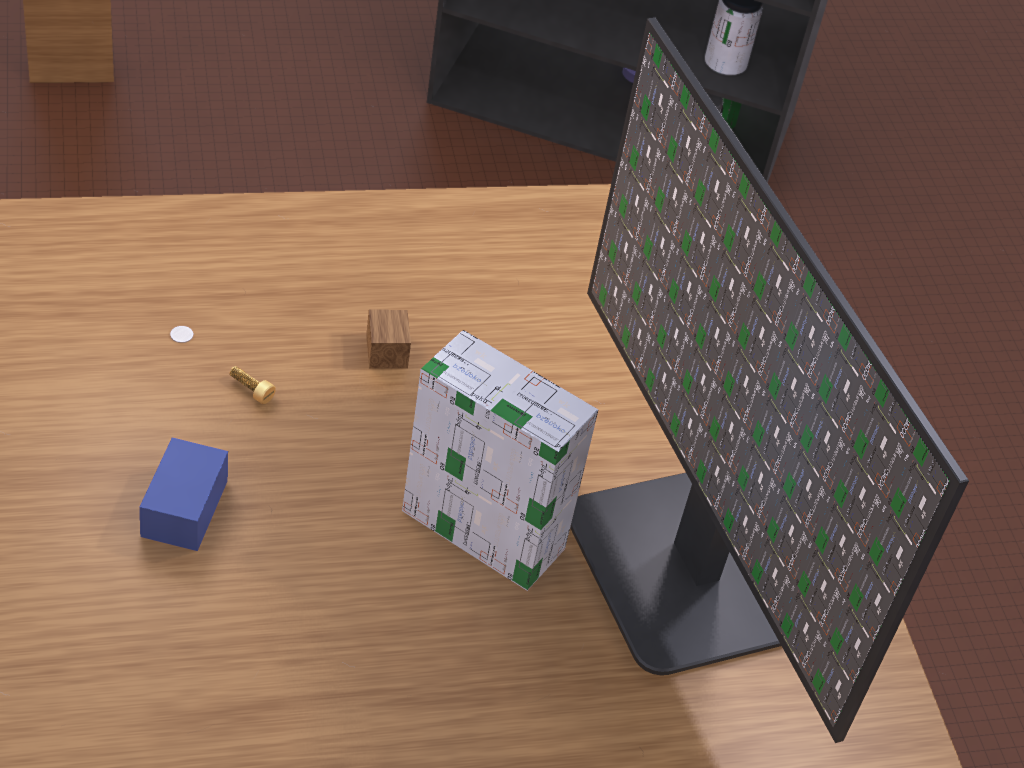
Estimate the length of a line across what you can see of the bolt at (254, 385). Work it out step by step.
Actual size ≈ 5.3 cm
Opposite edges: (231, 370), (272, 397)
Apparent size = √((272 - 231)² + (397 - 370)²) = 49 px
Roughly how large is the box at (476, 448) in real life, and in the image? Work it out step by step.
Actual size ≈ 17.6 cm
Opposite edges: (415, 412), (574, 506)
Apparent size = √((574 - 415)² + (506 - 412)²) = 185 px
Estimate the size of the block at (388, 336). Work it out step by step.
Actual size ≈ 6.1 cm
Opposite edges: (388, 310), (388, 367)
Apparent size = 367 - 310 = 57 px
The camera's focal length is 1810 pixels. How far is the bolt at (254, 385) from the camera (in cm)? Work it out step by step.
Depth = focal length · actual size / apparent size = 1810 · 5.3 / 49 = 195.8 cm
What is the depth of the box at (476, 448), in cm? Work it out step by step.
Depth = focal length · actual size / apparent size = 1810 · 17.6 / 185 = 172.2 cm
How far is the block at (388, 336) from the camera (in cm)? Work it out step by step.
Depth = focal length · actual size / apparent size = 1810 · 6.1 / 57 = 193.7 cm
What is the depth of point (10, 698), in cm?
158.8
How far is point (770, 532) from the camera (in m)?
1.566
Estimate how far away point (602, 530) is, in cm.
179.0
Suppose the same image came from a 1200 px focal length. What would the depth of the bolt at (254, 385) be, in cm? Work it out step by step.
Depth = focal length · actual size / apparent size = 1200 · 5.3 / 49 = 129.8 cm
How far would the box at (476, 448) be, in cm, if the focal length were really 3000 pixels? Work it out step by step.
Depth = focal length · actual size / apparent size = 3000 · 17.6 / 185 = 285.4 cm
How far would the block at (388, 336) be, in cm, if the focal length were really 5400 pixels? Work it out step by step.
Depth = focal length · actual size / apparent size = 5400 · 6.1 / 57 = 577.9 cm
